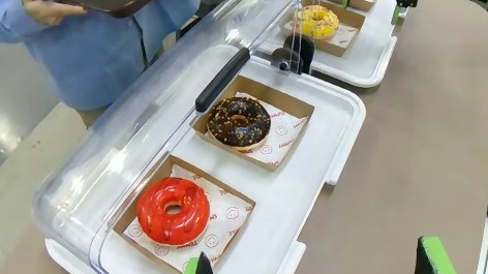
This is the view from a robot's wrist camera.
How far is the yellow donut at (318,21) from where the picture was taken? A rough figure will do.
It's 71 cm away.

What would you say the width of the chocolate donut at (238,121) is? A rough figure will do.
roughly 9 cm

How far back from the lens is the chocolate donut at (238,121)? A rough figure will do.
The camera is 54 cm from the chocolate donut at (238,121).

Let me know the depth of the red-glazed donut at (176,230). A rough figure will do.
The red-glazed donut at (176,230) sits about 42 cm away.

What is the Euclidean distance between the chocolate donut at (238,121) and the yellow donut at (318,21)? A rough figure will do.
Straight line: 30 cm.

